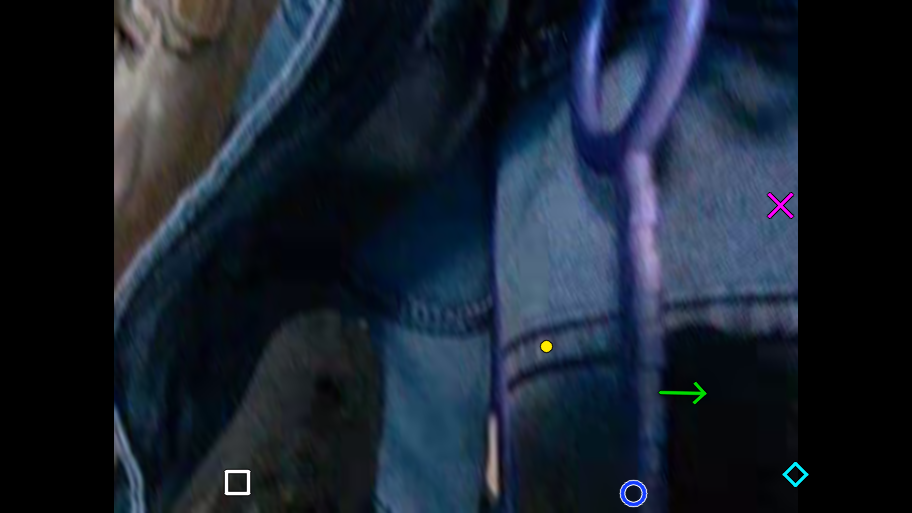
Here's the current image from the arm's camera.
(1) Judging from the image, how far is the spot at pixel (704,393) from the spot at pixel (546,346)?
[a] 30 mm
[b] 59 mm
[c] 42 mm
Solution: [c]
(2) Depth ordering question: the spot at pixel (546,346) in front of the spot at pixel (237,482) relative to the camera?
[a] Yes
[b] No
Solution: [b]
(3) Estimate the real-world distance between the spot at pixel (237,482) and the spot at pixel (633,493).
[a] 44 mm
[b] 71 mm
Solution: [a]
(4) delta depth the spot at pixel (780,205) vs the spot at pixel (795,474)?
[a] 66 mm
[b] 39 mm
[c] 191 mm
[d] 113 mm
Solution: [b]
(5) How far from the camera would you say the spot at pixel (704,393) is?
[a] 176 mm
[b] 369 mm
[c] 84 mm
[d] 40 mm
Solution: [c]
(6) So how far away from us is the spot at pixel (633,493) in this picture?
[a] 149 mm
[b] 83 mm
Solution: [b]
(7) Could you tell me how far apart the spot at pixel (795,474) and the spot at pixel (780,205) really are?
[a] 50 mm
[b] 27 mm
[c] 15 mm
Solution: [a]
